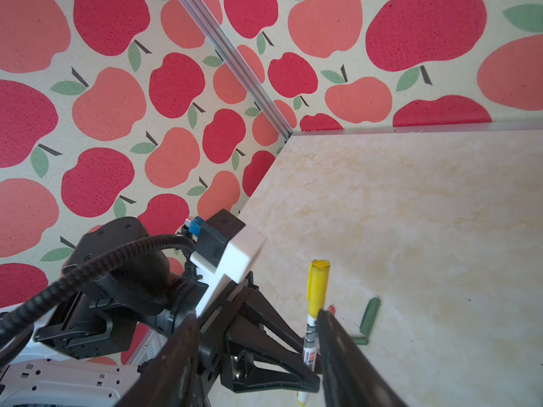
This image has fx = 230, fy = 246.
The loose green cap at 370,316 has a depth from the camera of 15.2 in.
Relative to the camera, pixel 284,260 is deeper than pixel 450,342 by 9.5 in.
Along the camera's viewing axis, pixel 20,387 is 12.4 in out.
